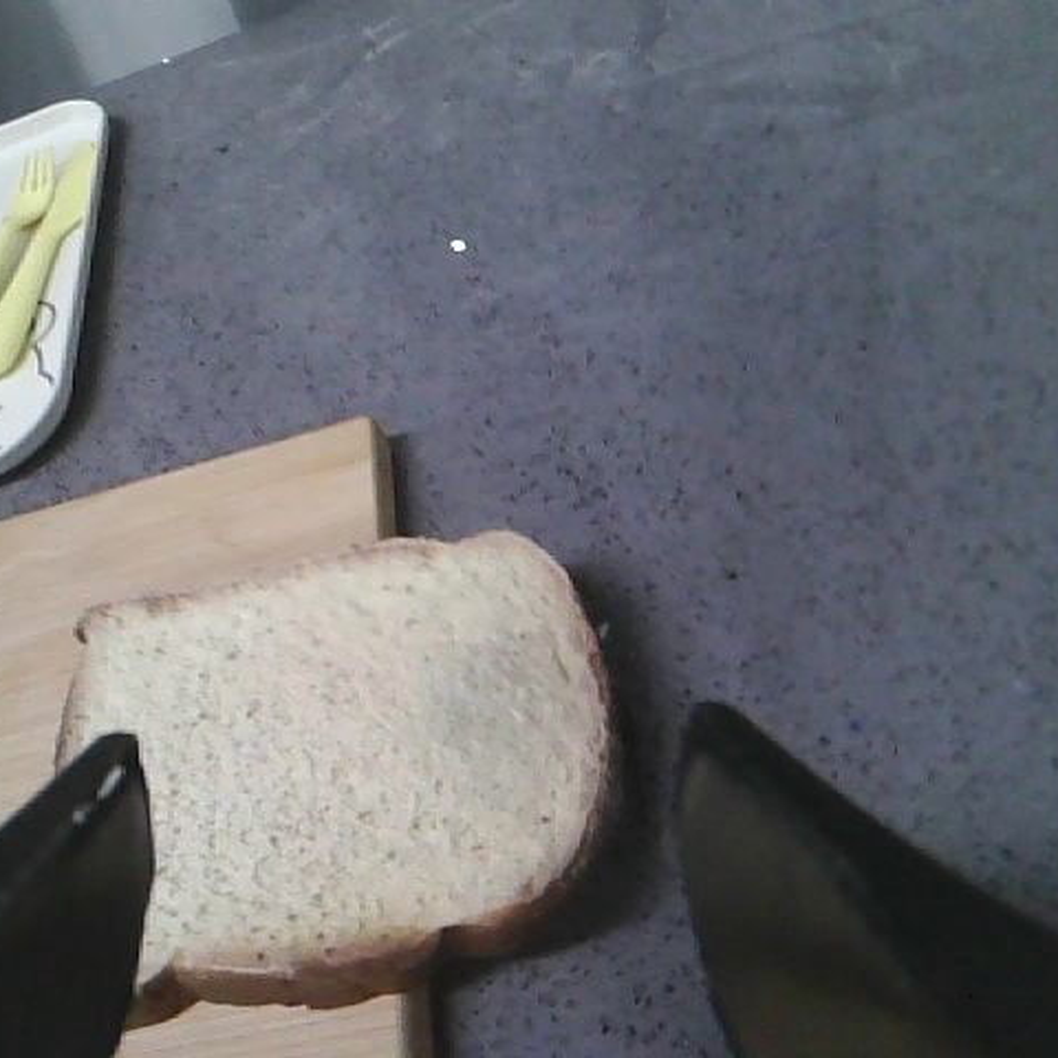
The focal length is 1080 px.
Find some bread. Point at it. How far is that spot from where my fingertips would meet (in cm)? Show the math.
Where the fingertips would meet: at (428, 801), depth ≈ 11.7 cm
Bread: at (371, 726), depth ≈ 24.5 cm
Forward = object depth − fingertip depth = 24.5 − 11.7 = 12.8 cm
Right of the fingertips ≈ -1.0 cm
Down from the fingertips ≈ 1.8 cm
Straight-line distance = √(forward² + right² + down²) = √(12.8² + (-1.0)² + 1.8²) = 13.0 cm
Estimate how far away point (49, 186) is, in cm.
51.7
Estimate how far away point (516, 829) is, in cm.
21.9
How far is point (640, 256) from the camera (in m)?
0.362
